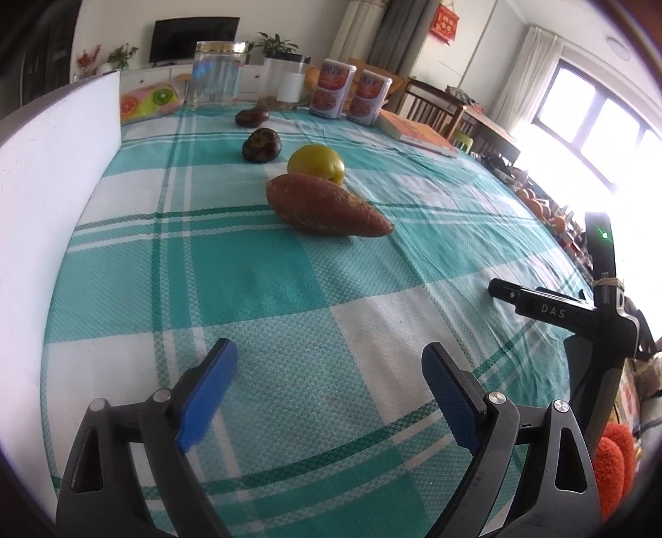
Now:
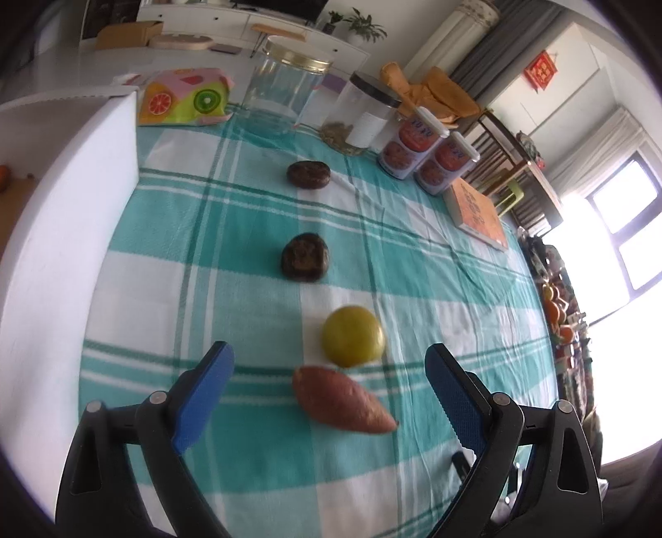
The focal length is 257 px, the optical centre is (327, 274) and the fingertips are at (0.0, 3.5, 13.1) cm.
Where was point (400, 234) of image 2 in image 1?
[343, 141]
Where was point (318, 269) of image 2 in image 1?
[272, 143]
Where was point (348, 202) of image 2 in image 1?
[290, 129]
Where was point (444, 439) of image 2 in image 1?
[466, 271]
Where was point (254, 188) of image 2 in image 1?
[212, 132]
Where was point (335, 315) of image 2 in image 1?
[292, 155]
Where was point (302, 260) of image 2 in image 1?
[258, 142]
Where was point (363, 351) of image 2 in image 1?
[328, 169]
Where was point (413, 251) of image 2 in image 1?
[360, 149]
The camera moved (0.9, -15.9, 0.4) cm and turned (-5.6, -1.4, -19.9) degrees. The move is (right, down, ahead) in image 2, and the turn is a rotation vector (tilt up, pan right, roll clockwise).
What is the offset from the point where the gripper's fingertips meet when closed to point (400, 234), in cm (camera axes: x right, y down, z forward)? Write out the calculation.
In image 1: (343, 141)
Lens distortion: too large to triangulate
Estimated depth: about 32.5 cm
Right of the camera: about 9.6 cm
Down from the camera: about -5.3 cm
From the fingertips = (right, down, depth) - fingertips = (9.6, -5.3, 32.5) - (0.0, 3.5, 13.1) = (9.6, -8.8, 19.4) cm
Is that point where the fingertips would close? no
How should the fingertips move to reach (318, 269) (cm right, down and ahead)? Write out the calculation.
In image 1: (272, 143)
Lens distortion: too large to triangulate
Estimated depth: about 21.4 cm
Right of the camera = (x - centre x) * depth / focal length = (318 - 327) * 21.4 / 257 = -0.7 cm
Down from the camera = (y - centre y) * depth / focal length = (269 - 274) * 21.4 / 257 = -0.4 cm
From the fingertips = (right, down, depth) - fingertips = (-0.7, -0.4, 21.4) - (0.0, 3.5, 13.1) = (-0.7, -3.9, 8.3) cm
Is that point where the fingertips would close? no
